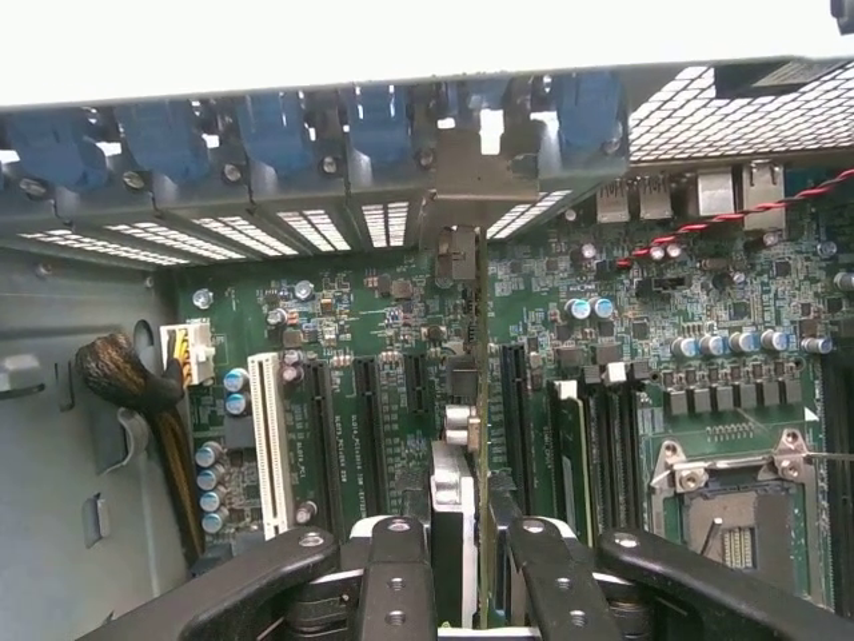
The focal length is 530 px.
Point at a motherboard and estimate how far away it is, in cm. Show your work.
Location: (657, 406)
Edge pixels: (194, 432), (823, 400)
Size in pixels = √((823 - 194)² + (432 - 400)²) = 630 px
Actual size ≈ 27.4 cm
Depth = focal length · actual size / size in pixels = 530 · 27.4 / 630 = 23.1 cm
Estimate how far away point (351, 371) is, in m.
0.221
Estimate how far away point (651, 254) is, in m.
0.215
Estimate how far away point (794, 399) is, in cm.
22.8
